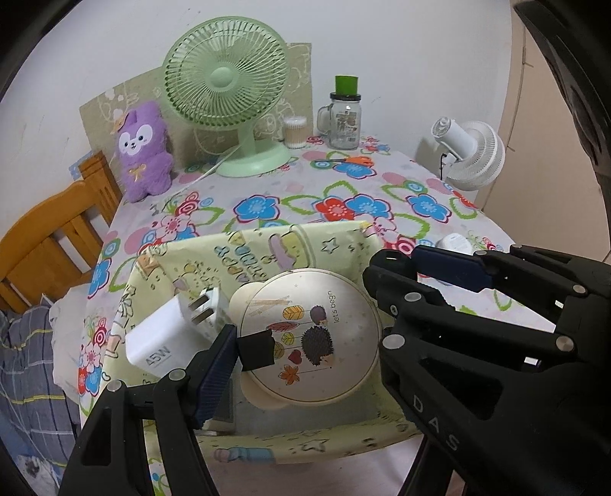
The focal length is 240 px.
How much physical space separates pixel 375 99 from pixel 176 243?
2.308 feet

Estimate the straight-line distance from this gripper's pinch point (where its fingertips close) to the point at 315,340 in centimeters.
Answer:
2.1

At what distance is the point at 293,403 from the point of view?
0.308 ft

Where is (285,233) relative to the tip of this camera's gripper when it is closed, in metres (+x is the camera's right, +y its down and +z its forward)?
(-0.017, -0.060, 0.044)

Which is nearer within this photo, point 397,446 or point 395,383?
point 395,383

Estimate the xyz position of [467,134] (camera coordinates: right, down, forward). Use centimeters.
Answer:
(53.5, -44.3, 56.1)

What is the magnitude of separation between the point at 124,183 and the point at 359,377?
0.567m

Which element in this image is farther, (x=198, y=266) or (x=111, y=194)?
(x=111, y=194)

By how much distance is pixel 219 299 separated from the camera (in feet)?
0.617

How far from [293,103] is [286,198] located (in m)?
0.340

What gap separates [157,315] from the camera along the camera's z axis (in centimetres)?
12.5

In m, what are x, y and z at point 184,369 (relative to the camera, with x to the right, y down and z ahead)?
(-0.047, 0.039, 0.075)

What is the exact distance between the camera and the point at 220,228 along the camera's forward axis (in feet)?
1.073

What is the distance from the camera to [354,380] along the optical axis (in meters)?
0.100

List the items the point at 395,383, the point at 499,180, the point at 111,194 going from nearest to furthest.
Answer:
the point at 395,383 → the point at 111,194 → the point at 499,180

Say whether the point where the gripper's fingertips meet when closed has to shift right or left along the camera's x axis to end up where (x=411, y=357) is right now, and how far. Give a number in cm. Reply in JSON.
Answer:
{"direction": "right", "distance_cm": 2.9}

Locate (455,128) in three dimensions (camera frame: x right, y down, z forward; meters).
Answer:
(0.467, -0.438, 0.540)

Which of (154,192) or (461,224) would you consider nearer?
(461,224)

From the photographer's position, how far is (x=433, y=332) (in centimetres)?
6.9

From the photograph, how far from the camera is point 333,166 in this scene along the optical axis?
1.473ft

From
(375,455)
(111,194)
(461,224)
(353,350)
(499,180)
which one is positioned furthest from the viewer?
(499,180)

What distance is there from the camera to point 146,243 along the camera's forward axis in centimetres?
32.0

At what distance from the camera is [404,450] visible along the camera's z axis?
140 mm

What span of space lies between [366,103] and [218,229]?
1.923 feet

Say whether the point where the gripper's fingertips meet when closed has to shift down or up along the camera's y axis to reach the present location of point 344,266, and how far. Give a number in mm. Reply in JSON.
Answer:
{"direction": "up", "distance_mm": 35}

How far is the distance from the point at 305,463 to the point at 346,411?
0.189 ft

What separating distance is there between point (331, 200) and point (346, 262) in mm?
196
